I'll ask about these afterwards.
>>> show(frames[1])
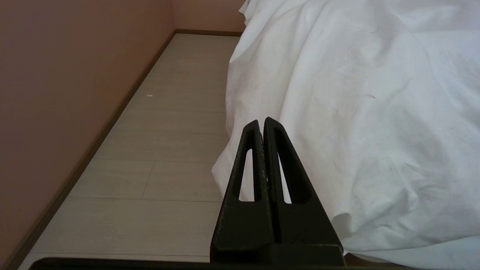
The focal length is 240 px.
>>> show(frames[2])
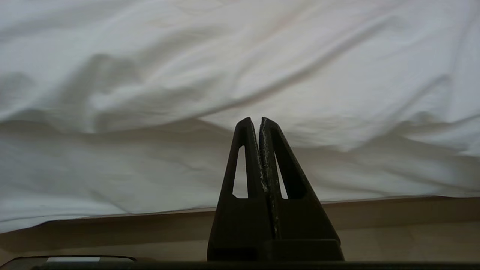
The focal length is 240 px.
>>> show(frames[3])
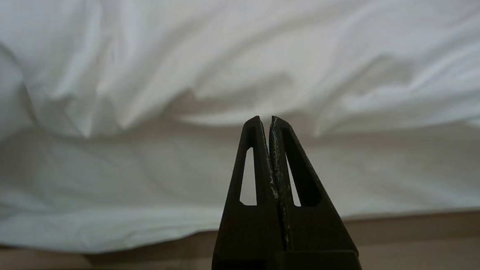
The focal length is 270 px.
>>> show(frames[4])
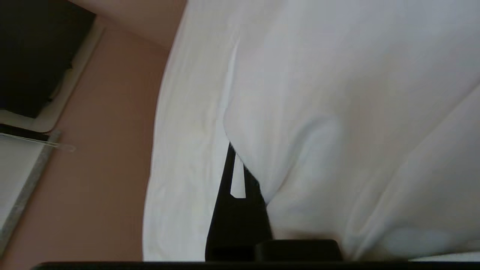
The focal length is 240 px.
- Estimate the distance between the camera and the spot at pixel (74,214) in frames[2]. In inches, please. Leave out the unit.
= 17.8
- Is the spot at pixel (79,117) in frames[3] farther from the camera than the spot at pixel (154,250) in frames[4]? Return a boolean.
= False
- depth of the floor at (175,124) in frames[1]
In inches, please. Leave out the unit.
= 52.1
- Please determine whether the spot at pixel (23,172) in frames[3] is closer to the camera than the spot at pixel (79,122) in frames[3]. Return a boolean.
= False
